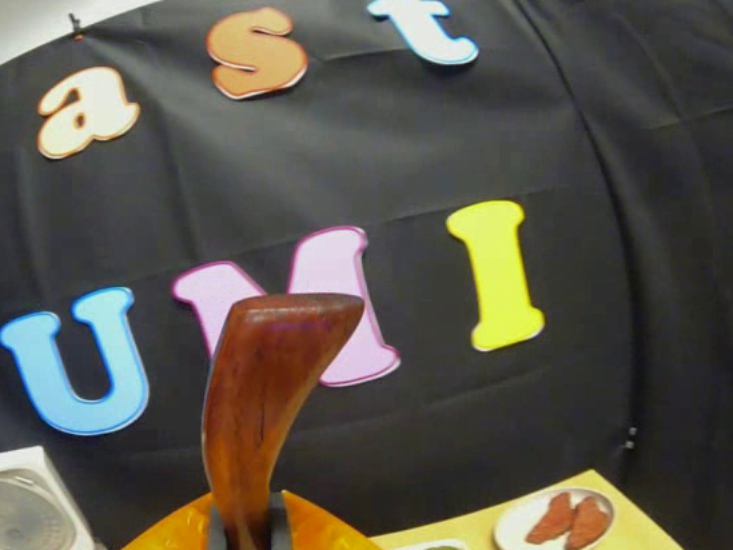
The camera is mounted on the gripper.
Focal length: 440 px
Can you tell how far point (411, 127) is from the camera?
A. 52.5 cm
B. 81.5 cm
B.
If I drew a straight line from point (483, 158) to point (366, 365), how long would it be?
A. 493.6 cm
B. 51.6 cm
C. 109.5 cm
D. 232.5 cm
B.
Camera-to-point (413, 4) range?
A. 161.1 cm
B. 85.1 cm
B.
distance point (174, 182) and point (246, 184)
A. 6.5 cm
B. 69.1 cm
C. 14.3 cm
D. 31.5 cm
C.
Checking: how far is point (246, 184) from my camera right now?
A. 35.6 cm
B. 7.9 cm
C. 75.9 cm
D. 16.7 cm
C.
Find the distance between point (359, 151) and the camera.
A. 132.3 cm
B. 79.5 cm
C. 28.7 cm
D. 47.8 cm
B.
